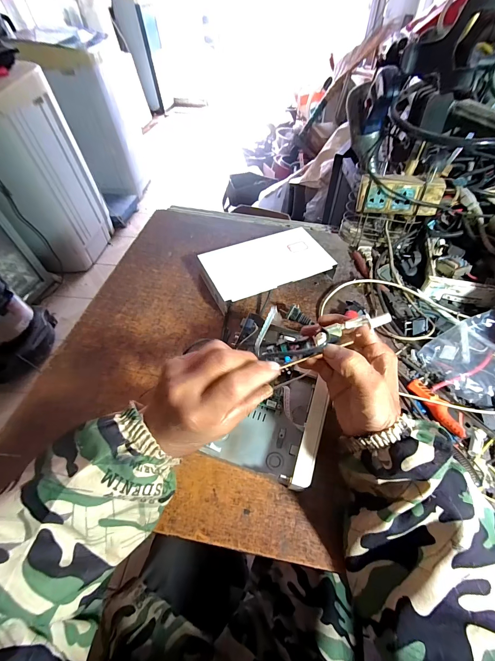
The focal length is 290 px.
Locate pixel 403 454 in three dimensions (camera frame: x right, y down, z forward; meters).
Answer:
(0.137, 0.109, 0.235)

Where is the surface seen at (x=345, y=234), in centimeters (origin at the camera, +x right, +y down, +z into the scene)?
(21.4, -20.3, 62.6)

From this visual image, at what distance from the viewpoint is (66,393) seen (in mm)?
406

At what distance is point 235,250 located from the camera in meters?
0.55

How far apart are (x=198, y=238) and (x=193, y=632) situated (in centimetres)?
68.0

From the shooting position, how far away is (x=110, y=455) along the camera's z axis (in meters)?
0.26

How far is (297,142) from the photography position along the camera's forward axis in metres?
2.12

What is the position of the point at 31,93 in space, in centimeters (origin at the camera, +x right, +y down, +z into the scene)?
(-95.4, -103.9, 142.2)

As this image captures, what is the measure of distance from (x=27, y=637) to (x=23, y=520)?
0.285ft

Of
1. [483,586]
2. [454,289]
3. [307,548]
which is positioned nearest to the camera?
[483,586]

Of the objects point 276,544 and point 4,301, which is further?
point 4,301

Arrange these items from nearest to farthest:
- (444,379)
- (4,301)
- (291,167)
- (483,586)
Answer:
(483,586) → (444,379) → (4,301) → (291,167)

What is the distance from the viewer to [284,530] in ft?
0.98

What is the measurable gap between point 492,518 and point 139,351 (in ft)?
1.54

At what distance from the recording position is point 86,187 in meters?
1.79

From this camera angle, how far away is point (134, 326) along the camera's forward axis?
0.48 meters

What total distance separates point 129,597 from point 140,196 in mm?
2501

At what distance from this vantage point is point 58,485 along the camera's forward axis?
242 millimetres

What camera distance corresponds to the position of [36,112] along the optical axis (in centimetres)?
143.9

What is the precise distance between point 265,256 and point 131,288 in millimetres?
249

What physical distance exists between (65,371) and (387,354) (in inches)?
17.15

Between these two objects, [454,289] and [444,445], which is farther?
[454,289]
